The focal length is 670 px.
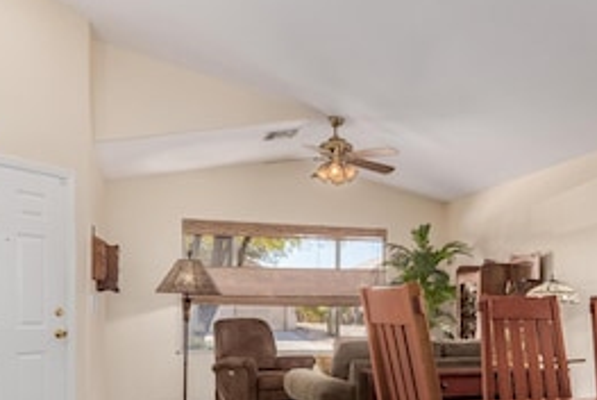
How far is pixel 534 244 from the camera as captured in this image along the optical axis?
6134 mm

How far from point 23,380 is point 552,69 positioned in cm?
409

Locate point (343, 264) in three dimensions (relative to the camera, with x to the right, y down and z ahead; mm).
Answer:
(577, 816, 8196)

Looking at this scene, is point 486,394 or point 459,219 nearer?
point 486,394

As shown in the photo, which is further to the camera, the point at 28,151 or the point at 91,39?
the point at 91,39

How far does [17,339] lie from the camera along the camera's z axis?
4.71 meters

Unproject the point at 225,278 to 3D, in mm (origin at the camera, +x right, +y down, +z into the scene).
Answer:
(-810, 932, 7811)

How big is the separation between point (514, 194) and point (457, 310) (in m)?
1.62

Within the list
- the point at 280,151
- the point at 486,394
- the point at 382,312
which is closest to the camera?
the point at 382,312

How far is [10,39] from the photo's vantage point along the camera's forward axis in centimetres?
498

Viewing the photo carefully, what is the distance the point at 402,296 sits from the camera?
1649 mm

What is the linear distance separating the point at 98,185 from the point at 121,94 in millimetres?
1004

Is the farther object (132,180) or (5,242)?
(132,180)

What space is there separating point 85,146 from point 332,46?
2.02 meters

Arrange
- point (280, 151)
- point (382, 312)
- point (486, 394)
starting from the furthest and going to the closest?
point (280, 151) > point (486, 394) > point (382, 312)

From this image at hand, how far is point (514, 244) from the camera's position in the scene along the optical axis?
6538mm

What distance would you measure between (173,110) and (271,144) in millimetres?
1285

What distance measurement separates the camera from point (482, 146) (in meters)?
6.04

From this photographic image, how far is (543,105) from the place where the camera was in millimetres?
4856

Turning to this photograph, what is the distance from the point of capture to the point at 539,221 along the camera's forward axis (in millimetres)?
6080

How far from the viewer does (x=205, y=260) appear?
7.81 metres

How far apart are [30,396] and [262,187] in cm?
389

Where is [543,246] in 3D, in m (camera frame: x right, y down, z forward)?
(2.25, 0.43, 5.97)
